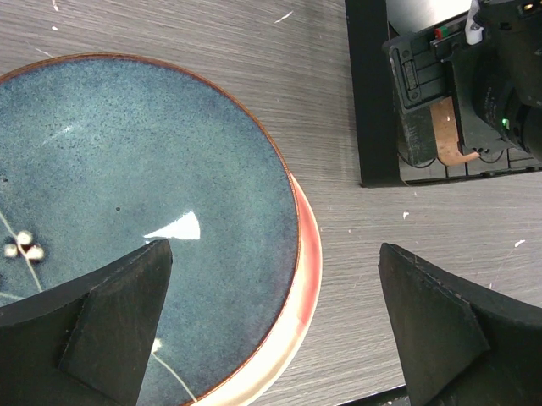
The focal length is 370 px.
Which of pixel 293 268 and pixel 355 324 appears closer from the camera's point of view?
pixel 293 268

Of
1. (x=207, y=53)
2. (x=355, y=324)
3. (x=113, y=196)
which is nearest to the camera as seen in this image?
(x=113, y=196)

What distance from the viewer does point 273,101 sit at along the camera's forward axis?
33.3cm

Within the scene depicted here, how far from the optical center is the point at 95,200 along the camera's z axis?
219 mm

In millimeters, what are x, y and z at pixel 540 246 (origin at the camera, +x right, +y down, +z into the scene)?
(409, 66, 537)

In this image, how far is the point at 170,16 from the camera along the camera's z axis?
0.293 m

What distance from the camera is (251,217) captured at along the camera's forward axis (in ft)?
0.821

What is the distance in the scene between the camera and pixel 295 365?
336 mm

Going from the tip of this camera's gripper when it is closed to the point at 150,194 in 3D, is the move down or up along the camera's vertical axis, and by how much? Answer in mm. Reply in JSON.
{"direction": "up", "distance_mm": 24}

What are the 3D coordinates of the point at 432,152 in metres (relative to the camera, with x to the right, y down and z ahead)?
(0.127, -0.040, 0.283)

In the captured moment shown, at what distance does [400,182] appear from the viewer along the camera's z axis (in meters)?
0.313

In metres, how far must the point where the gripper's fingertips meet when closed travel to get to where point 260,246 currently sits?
0.102

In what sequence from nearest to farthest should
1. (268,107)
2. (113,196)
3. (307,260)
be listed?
(113,196), (307,260), (268,107)

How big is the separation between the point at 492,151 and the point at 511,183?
0.302 metres

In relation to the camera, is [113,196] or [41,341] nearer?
[41,341]

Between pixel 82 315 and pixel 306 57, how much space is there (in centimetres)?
32.4

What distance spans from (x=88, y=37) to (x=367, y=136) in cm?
23.9

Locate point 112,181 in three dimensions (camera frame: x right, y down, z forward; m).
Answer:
(-0.096, -0.013, 0.223)

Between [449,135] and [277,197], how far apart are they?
0.139 meters

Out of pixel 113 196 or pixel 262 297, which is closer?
pixel 113 196

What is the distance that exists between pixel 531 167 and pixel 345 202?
259mm

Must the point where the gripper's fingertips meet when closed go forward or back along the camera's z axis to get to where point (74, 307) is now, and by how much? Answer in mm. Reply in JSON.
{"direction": "back", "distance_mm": 68}

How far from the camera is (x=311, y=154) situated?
35.0 cm

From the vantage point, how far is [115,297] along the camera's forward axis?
0.325 ft

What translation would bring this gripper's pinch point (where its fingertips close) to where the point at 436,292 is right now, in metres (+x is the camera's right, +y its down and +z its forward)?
(0.042, 0.004, -0.057)

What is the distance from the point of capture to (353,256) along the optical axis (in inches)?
14.59
